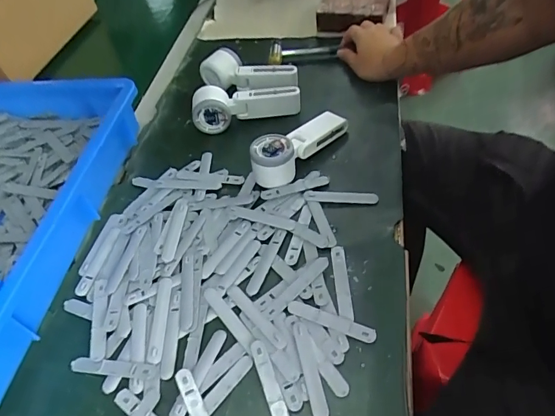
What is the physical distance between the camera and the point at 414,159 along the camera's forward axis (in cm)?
65.6

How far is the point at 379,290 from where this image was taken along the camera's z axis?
0.461m

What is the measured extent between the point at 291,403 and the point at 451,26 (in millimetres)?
500

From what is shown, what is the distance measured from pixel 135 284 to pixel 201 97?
0.981 ft

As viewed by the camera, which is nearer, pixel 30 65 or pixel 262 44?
pixel 262 44

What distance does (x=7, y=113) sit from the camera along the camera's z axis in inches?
25.74

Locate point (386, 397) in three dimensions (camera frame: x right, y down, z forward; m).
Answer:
(0.102, 0.177, 0.388)

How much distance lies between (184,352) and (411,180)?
41.4 centimetres

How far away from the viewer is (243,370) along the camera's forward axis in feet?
1.374

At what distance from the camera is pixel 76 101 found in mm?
614

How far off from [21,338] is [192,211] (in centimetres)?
23.0

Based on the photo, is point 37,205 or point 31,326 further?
point 37,205

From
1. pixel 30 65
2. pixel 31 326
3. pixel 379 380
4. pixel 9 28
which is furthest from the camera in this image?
pixel 30 65

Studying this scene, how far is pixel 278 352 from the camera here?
0.419m

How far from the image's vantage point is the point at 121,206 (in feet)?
1.880

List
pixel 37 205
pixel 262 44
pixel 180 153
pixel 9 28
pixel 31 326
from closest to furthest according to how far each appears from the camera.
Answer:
pixel 31 326, pixel 37 205, pixel 180 153, pixel 262 44, pixel 9 28

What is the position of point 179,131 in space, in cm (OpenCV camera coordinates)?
(-15.7, -12.2, 67.9)

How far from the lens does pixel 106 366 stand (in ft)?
1.429

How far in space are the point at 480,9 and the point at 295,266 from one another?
14.65 inches

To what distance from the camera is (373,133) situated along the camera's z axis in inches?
24.07

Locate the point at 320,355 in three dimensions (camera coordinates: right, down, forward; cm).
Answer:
(4.3, 14.6, 41.4)

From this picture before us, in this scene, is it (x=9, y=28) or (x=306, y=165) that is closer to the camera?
(x=306, y=165)

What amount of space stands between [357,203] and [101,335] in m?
0.333
